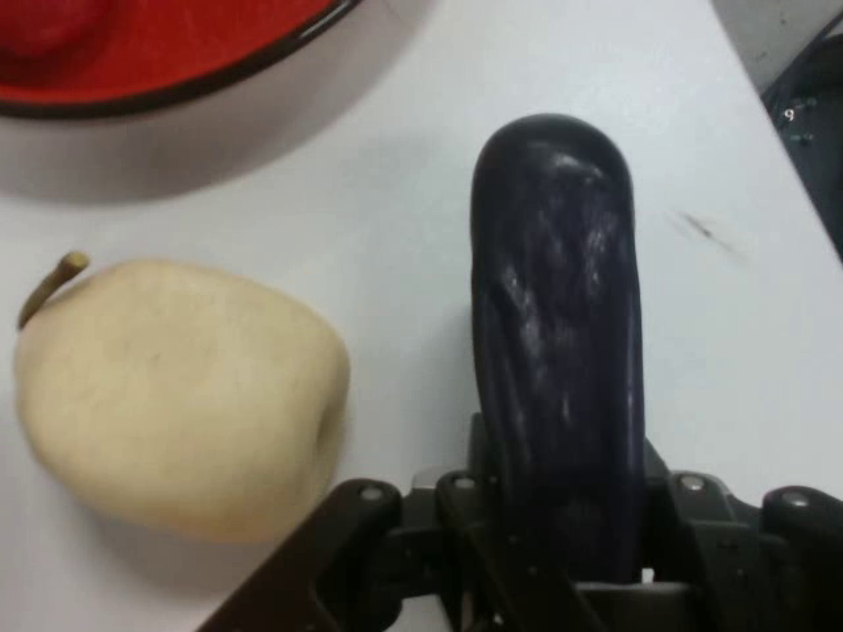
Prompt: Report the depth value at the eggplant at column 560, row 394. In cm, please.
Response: Roughly 14.5 cm

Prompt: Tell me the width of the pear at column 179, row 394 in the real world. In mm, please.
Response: Roughly 88 mm

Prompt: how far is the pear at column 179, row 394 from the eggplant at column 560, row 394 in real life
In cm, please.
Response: Roughly 8.9 cm

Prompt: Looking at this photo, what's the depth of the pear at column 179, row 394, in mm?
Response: Roughly 183 mm

